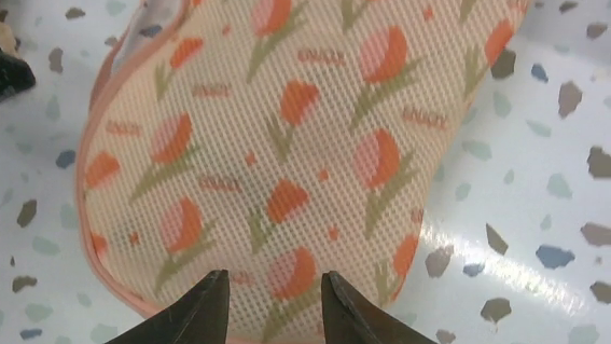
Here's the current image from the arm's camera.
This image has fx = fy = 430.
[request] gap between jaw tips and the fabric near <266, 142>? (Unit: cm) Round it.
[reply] 9
